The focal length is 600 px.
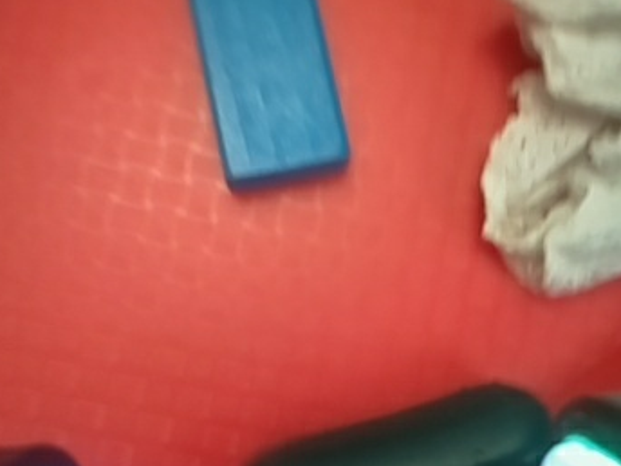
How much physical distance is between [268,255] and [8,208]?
6.5 centimetres

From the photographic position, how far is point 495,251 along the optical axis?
0.15 metres

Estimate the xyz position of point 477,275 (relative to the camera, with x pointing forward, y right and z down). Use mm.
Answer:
(151, 43, 11)

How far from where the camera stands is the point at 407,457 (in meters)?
0.12

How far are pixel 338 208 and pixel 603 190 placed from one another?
6.2cm

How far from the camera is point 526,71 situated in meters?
0.16

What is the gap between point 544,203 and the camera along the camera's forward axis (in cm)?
14.2

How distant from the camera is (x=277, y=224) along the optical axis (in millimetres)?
150

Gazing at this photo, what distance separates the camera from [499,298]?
0.15 metres

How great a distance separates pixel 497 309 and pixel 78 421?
10.9 centimetres

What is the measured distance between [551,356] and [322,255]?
0.213ft

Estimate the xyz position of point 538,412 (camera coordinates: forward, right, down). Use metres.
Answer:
(0.129, 0.051, 0.040)

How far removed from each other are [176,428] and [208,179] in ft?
0.20

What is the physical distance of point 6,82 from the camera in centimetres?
15.2

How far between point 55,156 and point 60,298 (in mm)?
35

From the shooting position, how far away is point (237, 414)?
0.477 feet

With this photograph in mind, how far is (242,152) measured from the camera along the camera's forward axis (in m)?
0.14

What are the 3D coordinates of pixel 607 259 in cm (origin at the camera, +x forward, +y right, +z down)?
(13.4, 6.9, 0.6)
